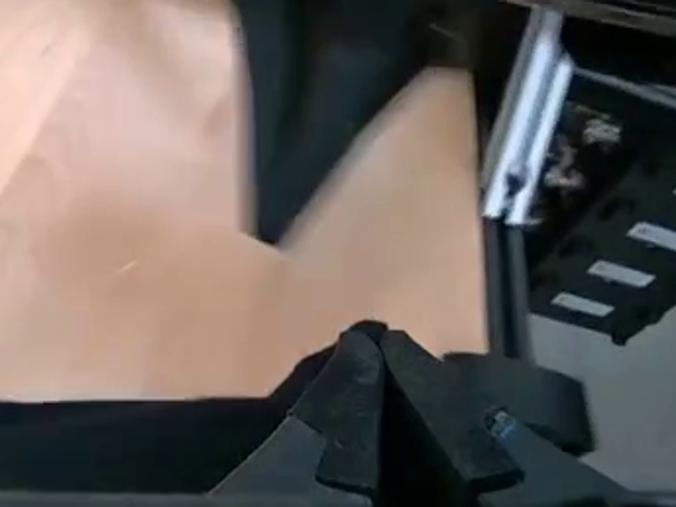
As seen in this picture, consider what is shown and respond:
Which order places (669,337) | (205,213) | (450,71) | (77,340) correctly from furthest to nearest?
(669,337) → (450,71) → (205,213) → (77,340)

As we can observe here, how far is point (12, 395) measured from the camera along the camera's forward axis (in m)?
0.186

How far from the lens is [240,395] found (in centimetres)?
20.8

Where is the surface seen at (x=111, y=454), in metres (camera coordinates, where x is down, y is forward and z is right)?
(0.059, 0.184, -0.067)

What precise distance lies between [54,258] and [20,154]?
5.1 centimetres

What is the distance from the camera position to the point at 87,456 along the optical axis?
0.595 feet

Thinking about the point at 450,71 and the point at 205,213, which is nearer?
the point at 205,213

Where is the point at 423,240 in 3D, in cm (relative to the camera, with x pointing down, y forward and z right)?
(-0.5, 27.6, 3.6)

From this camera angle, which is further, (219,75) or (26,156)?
(219,75)

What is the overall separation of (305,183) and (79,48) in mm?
176

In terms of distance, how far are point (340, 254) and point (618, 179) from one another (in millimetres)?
226

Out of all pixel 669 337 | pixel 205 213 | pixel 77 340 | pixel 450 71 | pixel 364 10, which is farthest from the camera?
pixel 669 337

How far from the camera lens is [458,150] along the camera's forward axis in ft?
1.049

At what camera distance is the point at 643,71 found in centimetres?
18.3

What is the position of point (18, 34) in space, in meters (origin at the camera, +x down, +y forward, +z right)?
(-0.098, 0.279, -0.143)

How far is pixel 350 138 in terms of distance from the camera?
0.561 ft

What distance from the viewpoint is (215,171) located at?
264mm

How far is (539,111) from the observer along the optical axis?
0.955 ft

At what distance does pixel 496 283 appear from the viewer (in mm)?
272

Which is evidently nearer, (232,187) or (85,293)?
(85,293)

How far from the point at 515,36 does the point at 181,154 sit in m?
0.189

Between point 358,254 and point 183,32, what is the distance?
0.486ft
